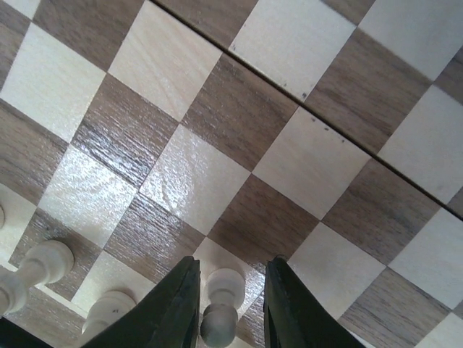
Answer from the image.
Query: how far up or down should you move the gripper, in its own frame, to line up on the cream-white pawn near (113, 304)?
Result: You need 2.1 centimetres down.
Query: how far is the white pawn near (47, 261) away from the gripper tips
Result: Looks like 7.1 centimetres.
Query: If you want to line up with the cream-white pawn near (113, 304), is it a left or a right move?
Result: Left, I think.
